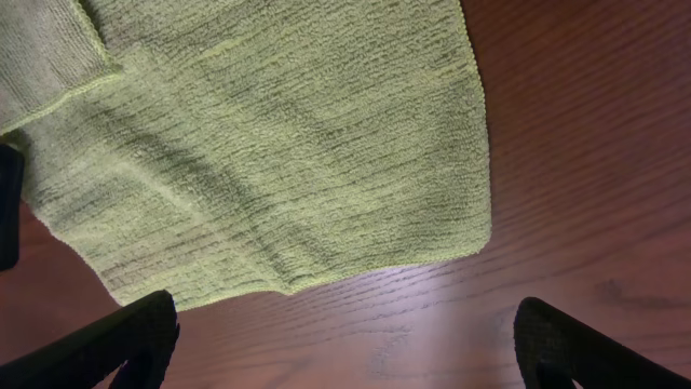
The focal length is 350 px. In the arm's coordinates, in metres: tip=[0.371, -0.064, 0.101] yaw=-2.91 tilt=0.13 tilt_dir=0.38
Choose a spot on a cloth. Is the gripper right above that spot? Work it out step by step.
Cloth: pixel (253, 145)
Where the gripper would land: (369, 170)
Gap right in the picture ~ -0.066 m
Gap up in the picture ~ 0.011 m
Picture right, in the arm's axes = (cos(yaw), sin(yaw)) = (cos(-2.91), sin(-2.91)) = (-0.973, -0.230)
Picture up, in the arm's axes = (-sin(yaw), cos(yaw)) = (0.230, -0.973)
Move = gap right * picture right + gap up * picture up = -0.066 * (-0.973, -0.230) + 0.011 * (0.230, -0.973) = (0.067, 0.004) m
Target = tip + move = (0.371, -0.064) + (0.067, 0.004) = (0.438, -0.060) m
Distance to move = sqrt(0.067**2 + 0.004**2) = 0.067 m
Lined up (within 0.02 m)? 0.067 >= 0.02, so no
